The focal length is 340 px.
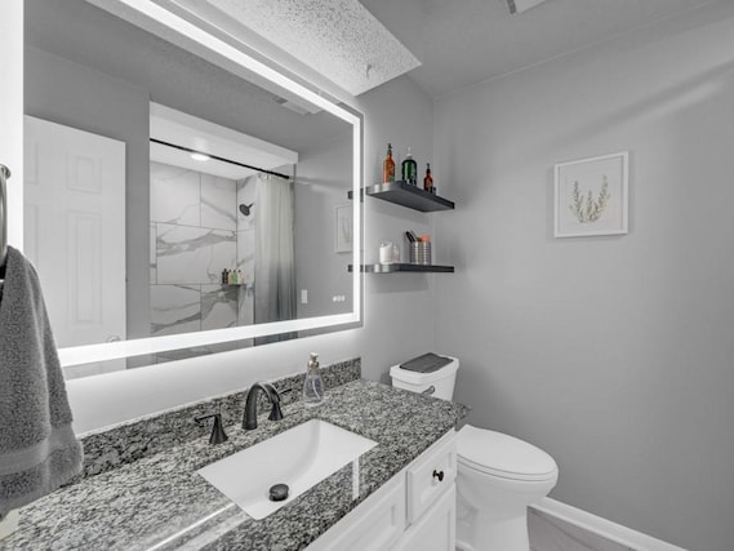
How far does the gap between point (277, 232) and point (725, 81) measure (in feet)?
6.60

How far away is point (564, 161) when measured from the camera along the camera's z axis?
187cm

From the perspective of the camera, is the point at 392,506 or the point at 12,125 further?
the point at 392,506

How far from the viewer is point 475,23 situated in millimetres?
1637

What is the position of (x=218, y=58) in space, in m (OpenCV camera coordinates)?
(-0.49, -0.71, 1.11)

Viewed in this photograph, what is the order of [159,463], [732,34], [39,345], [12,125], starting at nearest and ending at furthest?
[39,345] < [12,125] < [159,463] < [732,34]

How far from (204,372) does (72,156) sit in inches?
26.5

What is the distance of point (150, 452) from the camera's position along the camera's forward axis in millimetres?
897

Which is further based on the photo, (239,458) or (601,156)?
(601,156)

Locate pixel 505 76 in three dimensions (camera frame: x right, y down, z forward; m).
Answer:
(0.81, -1.17, 2.04)

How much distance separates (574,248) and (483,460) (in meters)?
1.17

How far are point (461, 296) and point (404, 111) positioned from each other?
1.17 metres

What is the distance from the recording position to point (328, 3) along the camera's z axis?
3.69 feet

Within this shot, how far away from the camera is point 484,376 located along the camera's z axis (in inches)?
83.4

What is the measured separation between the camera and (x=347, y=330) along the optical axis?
1.61m

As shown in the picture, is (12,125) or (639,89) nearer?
(12,125)

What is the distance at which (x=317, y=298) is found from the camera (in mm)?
1482

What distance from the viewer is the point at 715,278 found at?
1.53m

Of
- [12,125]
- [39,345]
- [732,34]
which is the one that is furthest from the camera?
[732,34]

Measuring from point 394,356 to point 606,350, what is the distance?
3.53 feet

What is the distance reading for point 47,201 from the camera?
0.78 meters

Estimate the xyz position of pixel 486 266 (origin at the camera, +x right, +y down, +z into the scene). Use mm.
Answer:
(732, -54, 2111)

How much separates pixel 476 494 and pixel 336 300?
1.09m
